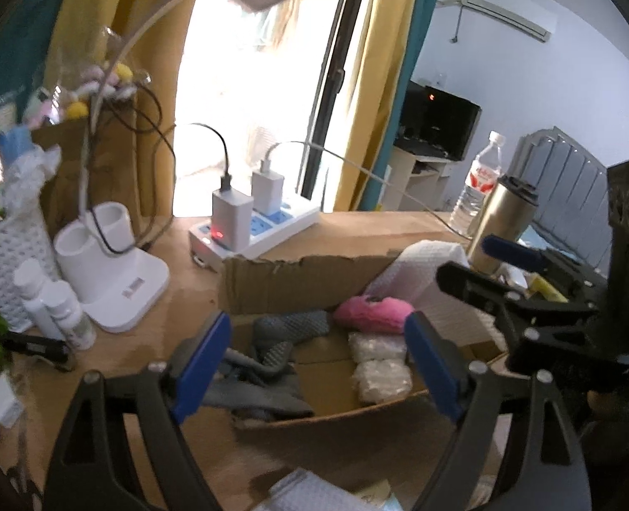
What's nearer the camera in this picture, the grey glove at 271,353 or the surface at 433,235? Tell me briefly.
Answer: The grey glove at 271,353 is closer.
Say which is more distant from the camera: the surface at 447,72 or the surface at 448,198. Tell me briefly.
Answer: The surface at 448,198, it's more distant.
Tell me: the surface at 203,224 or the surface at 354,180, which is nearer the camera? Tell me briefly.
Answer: The surface at 203,224, it seems.
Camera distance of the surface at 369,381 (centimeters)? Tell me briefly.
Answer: 16.7 centimeters.
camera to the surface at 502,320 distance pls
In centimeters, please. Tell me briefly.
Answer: About 9.1 centimeters.
